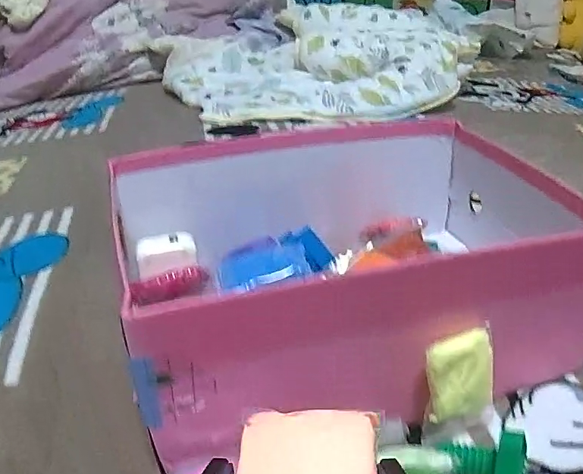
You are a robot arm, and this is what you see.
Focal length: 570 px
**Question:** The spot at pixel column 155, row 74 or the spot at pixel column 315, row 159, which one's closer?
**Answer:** spot at pixel column 315, row 159

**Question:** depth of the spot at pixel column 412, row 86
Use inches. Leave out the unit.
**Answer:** 34.1

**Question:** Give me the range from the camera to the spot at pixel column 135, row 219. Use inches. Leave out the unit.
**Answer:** 16.0

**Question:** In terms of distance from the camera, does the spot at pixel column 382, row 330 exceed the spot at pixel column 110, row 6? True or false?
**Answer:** false

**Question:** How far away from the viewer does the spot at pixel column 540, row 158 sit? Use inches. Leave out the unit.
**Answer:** 28.3

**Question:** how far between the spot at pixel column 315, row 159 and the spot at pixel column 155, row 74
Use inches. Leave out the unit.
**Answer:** 32.4

